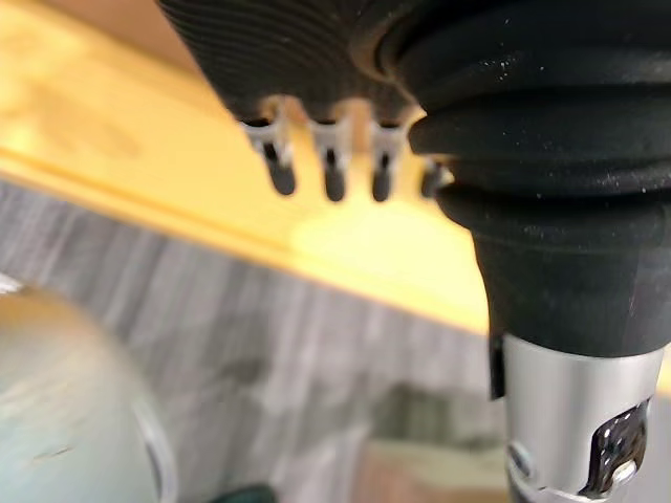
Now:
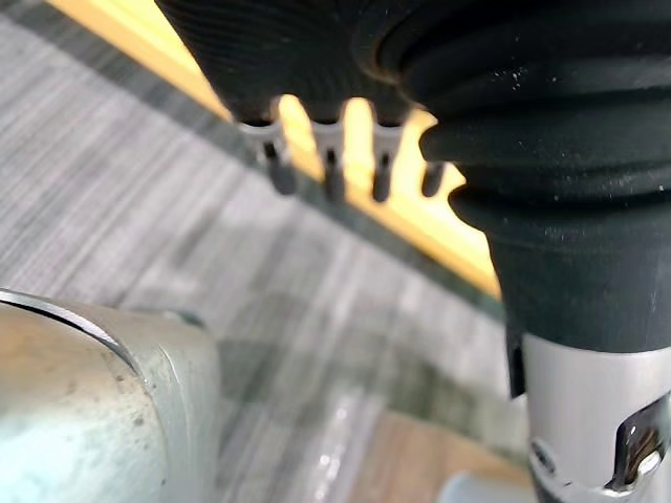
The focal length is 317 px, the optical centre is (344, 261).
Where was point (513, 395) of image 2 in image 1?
on the gripper
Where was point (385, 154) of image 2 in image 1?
on the gripper
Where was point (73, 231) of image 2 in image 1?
out of view
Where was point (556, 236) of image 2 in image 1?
on the gripper
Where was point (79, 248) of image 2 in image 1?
out of view
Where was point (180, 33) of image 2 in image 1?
on the gripper
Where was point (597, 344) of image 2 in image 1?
on the gripper
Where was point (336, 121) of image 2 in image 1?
on the gripper
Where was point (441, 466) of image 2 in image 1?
out of view
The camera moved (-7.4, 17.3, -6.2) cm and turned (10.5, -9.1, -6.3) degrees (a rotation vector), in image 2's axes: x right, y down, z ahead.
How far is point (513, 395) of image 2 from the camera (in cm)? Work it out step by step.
Same point in image 1: it moves with the camera, so can't triangulate
Depth by eye ≈ 8.5 cm
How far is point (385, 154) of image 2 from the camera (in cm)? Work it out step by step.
Same point in image 1: it moves with the camera, so can't triangulate
Depth by eye ≈ 14.0 cm
